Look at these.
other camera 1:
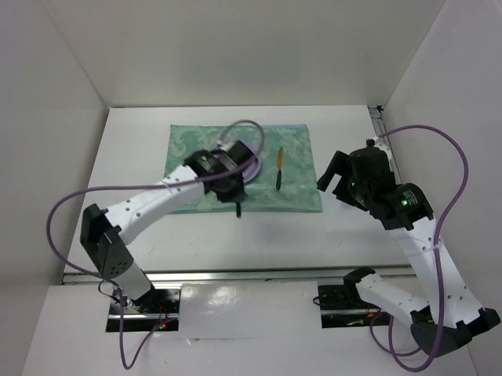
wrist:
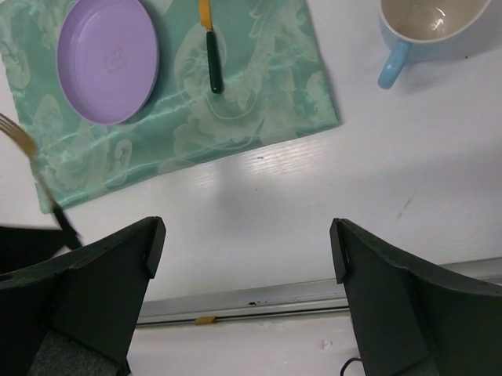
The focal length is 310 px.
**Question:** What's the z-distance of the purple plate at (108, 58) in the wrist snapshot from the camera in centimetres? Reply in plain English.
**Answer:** The estimated depth of the purple plate at (108, 58) in the wrist snapshot from the camera is 47.9cm.

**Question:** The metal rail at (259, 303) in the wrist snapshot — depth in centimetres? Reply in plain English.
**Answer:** The metal rail at (259, 303) in the wrist snapshot has a depth from the camera of 44.5cm.

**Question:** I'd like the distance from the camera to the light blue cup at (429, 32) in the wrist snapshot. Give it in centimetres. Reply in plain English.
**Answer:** The z-distance from the camera to the light blue cup at (429, 32) in the wrist snapshot is 32.5cm.

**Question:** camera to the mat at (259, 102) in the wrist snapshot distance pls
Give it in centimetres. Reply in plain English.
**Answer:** From the lens, the mat at (259, 102) in the wrist snapshot is about 39.4cm away.

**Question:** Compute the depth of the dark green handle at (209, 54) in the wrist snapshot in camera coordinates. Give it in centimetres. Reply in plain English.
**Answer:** The dark green handle at (209, 54) in the wrist snapshot lies at roughly 41.3cm from the camera.

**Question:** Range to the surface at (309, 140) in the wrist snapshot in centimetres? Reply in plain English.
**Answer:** By my estimate, the surface at (309, 140) in the wrist snapshot is 38.6cm from the camera.

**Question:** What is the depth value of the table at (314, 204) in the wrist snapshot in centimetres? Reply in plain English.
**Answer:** In camera coordinates, the table at (314, 204) in the wrist snapshot has a depth of 39.4cm.

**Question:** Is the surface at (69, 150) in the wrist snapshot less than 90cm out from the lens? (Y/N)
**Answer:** Y

